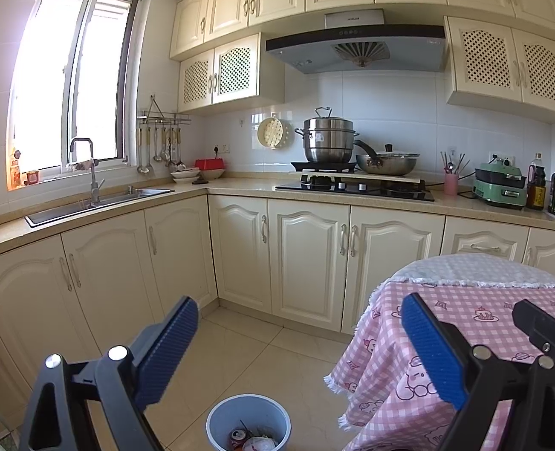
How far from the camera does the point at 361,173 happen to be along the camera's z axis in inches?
48.81

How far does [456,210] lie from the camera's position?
85.8cm

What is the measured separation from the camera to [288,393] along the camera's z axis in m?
0.978

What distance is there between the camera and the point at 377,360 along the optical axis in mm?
379

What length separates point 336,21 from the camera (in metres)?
1.048

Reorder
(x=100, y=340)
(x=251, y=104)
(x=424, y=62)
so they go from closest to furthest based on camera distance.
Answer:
1. (x=100, y=340)
2. (x=424, y=62)
3. (x=251, y=104)

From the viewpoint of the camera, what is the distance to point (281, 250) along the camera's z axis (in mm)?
1317

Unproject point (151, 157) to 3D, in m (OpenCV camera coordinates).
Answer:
(-0.913, -0.486, 1.690)

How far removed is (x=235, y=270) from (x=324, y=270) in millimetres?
557

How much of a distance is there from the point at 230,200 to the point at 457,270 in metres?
1.144

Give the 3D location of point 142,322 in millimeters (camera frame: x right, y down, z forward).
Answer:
(-686, 480, 1126)

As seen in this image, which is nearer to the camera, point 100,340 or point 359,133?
point 100,340

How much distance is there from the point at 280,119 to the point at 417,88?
949 millimetres

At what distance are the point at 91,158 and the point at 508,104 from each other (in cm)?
225.6

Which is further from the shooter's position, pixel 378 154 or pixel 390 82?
pixel 390 82

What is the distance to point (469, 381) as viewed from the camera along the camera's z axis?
5.8 cm

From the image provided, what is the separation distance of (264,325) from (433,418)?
1332mm

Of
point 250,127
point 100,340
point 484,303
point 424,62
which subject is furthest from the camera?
point 250,127

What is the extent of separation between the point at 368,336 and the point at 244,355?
959 millimetres

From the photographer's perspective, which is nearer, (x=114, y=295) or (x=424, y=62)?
(x=114, y=295)

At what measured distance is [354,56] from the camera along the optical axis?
3.904ft

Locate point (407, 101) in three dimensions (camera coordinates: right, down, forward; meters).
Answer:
(0.770, -0.755, 1.312)

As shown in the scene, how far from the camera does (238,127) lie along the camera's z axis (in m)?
1.947
